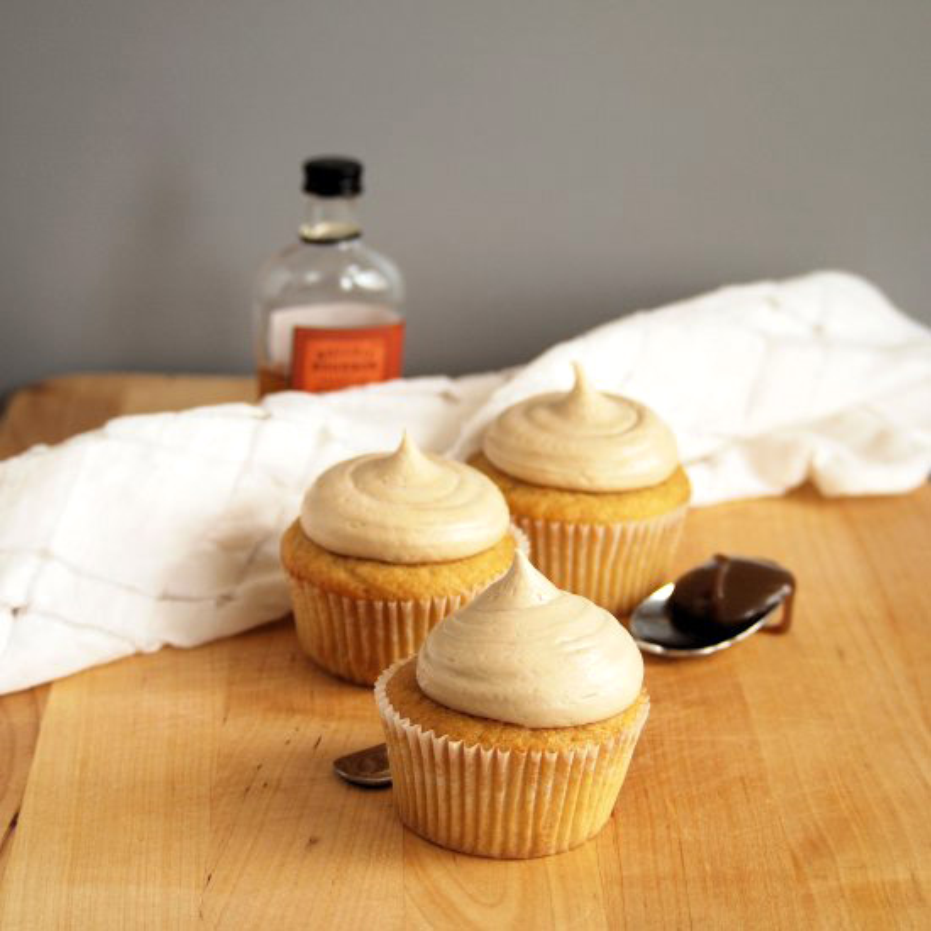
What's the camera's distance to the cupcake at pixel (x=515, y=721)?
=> 597 millimetres
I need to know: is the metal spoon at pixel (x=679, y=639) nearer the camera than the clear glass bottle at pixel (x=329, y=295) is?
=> yep
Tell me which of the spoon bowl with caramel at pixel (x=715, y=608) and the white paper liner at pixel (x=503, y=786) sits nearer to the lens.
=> the white paper liner
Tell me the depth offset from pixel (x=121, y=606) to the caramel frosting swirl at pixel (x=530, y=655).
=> -102 millimetres
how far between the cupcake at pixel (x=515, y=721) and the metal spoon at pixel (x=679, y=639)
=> 121 millimetres
